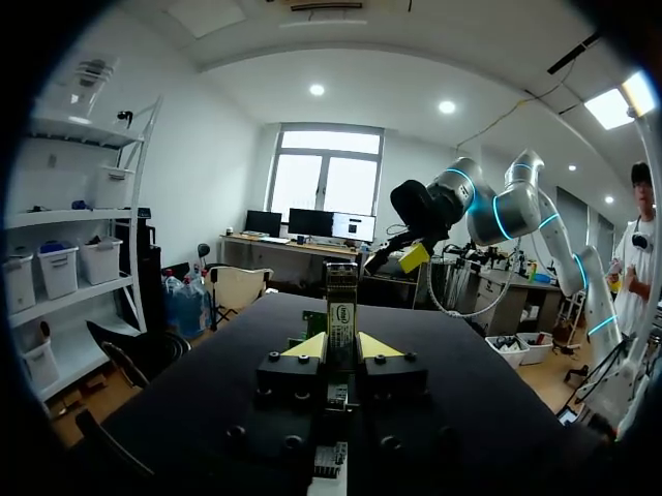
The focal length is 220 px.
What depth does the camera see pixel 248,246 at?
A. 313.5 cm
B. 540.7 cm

A

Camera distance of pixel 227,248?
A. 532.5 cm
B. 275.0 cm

B

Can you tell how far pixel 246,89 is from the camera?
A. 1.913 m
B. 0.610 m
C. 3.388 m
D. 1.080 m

A

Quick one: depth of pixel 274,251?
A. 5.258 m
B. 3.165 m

B

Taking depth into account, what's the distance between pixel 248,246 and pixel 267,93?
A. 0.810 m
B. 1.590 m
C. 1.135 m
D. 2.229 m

D

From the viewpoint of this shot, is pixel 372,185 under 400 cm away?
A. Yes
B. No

A

